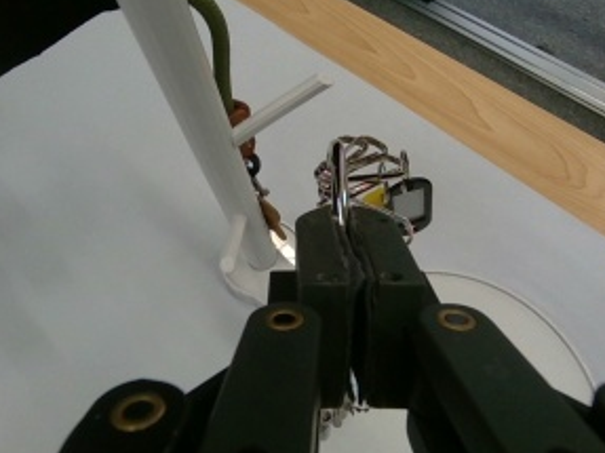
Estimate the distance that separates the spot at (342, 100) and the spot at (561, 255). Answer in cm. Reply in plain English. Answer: Around 20.4 cm, point to point.
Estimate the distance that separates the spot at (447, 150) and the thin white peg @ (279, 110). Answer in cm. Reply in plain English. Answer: Around 20.3 cm, point to point.
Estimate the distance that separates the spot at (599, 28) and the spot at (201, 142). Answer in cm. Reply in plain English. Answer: Around 150.6 cm, point to point.
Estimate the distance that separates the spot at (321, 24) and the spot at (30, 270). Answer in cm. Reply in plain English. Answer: Around 34.9 cm, point to point.
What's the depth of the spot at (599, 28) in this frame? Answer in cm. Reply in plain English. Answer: I'd say 128.6 cm.
